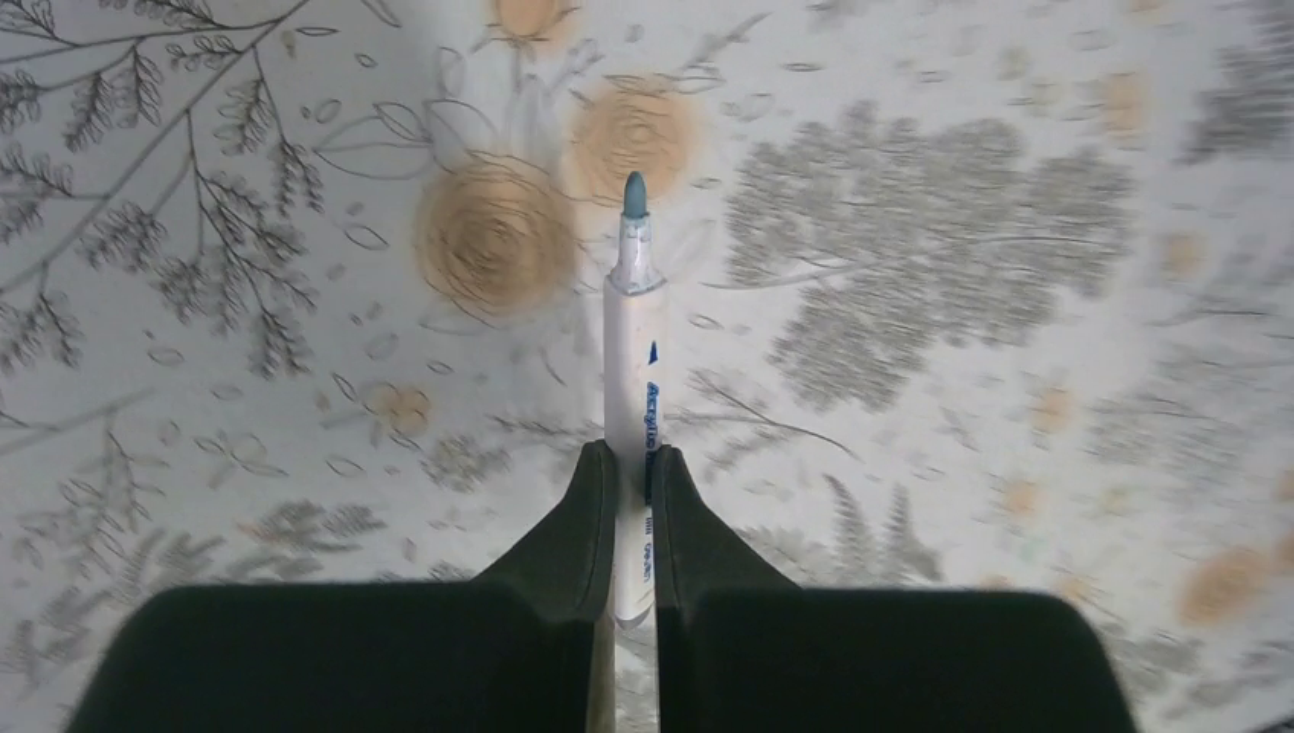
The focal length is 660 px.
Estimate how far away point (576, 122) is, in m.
0.157
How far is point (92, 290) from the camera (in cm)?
14.9
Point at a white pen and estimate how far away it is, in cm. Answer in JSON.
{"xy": [635, 304], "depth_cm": 12.2}
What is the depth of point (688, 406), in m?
0.192
